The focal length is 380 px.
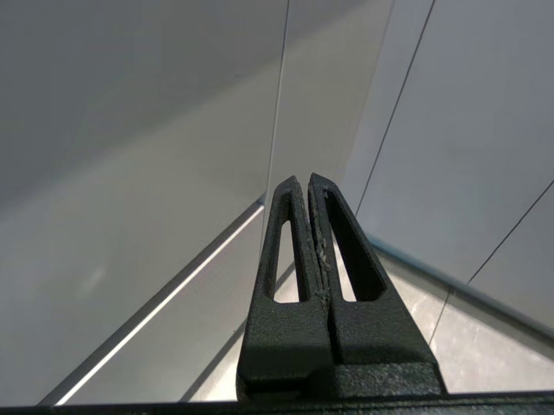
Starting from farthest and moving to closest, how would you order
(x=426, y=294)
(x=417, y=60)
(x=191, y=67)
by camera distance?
(x=426, y=294), (x=417, y=60), (x=191, y=67)

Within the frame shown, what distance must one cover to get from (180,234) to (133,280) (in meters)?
0.070

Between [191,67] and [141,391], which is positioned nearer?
[191,67]

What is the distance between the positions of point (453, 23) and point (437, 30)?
2.8 cm

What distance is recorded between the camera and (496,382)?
0.875m

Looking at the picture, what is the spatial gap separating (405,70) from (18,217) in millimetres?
685

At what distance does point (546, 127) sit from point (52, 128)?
731 mm

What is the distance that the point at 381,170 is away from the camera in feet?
2.890

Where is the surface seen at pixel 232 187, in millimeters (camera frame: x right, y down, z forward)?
(-56, -25, 463)

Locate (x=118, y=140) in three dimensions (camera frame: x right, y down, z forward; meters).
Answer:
(-0.121, -0.051, 0.283)

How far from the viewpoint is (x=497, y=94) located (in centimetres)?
65.4

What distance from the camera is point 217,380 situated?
818mm

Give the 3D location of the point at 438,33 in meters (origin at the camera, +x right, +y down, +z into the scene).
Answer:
(0.280, -0.301, 0.651)

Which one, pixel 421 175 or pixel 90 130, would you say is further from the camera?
pixel 421 175

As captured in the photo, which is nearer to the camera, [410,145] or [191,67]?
[191,67]

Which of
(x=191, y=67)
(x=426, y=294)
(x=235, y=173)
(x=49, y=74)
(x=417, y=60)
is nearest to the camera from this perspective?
(x=49, y=74)

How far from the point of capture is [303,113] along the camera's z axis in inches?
21.19

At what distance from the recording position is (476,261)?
2.879ft

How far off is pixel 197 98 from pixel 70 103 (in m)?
0.119

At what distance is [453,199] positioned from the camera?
82.2 centimetres

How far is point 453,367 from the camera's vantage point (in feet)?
2.918

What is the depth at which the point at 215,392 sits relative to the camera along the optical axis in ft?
2.634

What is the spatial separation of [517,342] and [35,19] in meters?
1.149
